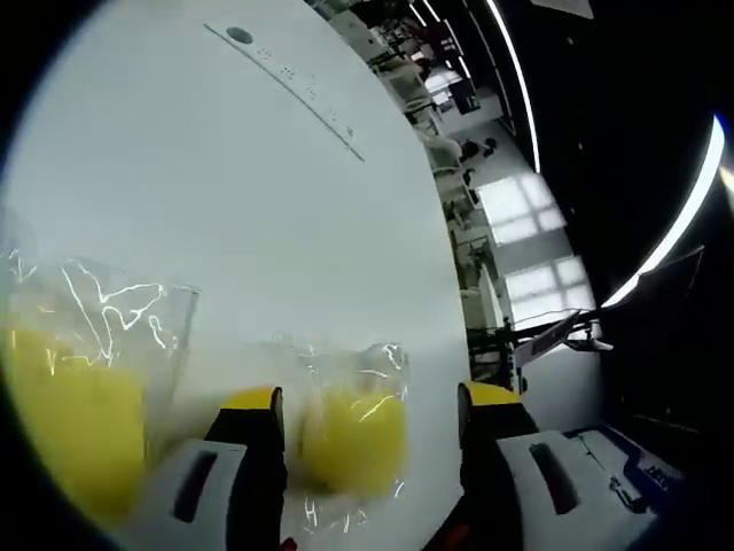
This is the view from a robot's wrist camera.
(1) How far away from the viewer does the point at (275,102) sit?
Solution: Roughly 18.2 cm from the viewpoint.
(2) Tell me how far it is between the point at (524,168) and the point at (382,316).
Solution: Close to 604.8 cm.
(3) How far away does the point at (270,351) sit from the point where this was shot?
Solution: Approximately 12.9 cm.
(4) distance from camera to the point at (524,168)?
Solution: 443.5 cm or so.
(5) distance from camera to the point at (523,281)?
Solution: Approximately 398.0 cm.
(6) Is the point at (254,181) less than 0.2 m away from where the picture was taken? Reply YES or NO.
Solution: YES
